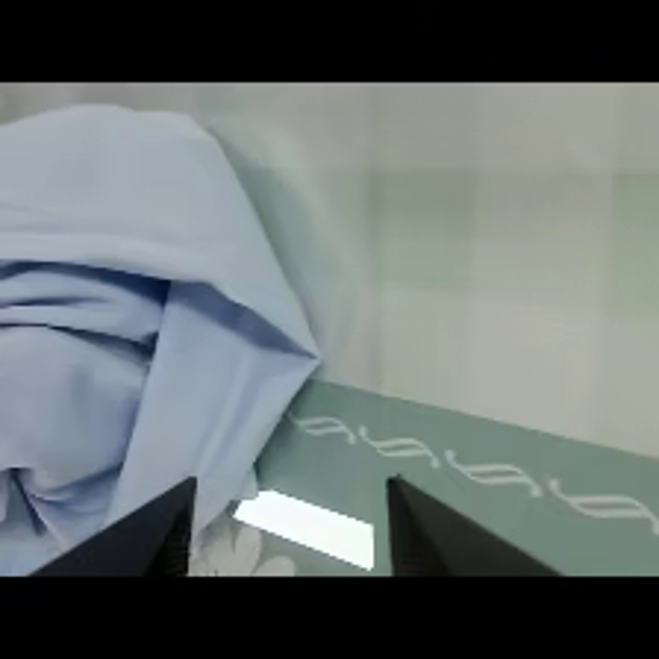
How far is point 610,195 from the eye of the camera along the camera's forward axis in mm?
192

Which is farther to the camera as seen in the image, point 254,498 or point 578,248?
point 254,498

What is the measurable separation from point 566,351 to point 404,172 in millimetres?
79

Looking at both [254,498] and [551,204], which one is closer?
[551,204]

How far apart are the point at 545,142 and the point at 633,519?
0.116 m

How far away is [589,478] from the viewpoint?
0.212m

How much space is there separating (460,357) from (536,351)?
2.6cm

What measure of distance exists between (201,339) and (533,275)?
0.471 feet

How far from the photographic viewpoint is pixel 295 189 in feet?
0.842

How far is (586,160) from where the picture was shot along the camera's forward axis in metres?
0.193

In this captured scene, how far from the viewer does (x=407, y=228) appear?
0.762 ft

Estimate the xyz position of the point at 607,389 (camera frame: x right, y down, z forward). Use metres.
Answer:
(0.097, 0.007, 0.203)

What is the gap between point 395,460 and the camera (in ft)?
0.848

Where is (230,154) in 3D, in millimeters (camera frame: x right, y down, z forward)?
(-22, -86, 273)

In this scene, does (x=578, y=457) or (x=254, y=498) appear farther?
(x=254, y=498)

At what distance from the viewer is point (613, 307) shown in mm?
197

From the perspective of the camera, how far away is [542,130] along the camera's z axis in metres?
0.199

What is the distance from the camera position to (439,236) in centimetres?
22.6

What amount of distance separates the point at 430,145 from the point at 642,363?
0.307ft

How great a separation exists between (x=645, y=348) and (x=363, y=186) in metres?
0.106

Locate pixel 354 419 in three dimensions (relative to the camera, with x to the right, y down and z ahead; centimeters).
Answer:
(2.7, 2.1, 26.7)
